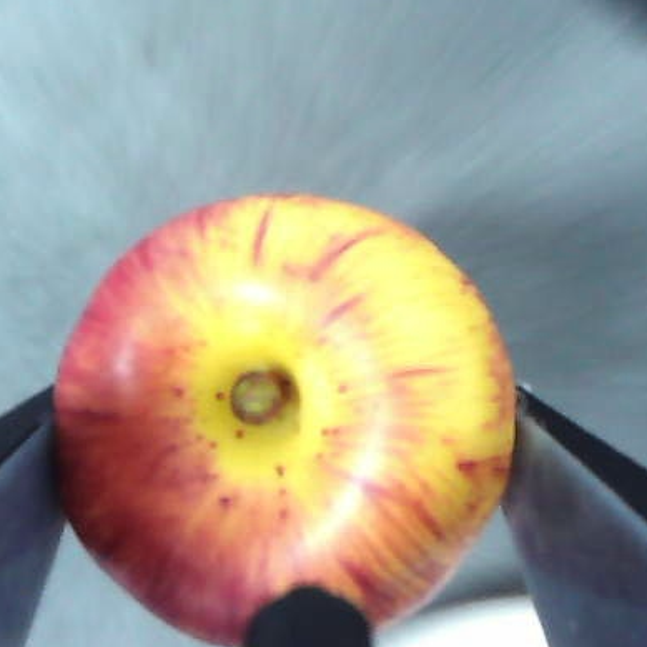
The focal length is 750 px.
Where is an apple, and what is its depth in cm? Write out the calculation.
Pixel: (283, 393)
Edges: (57, 444), (512, 385)
Apparent size = sqrt((512 - 57)**2 + (444 - 385)**2) = 459 px
True size ~ 6.2 cm
Depth = focal length * true size / apparent size = 750 * 6.2 / 459 = 10.1 cm
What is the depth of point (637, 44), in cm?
21.6
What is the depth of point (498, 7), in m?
0.223
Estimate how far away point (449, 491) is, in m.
0.092
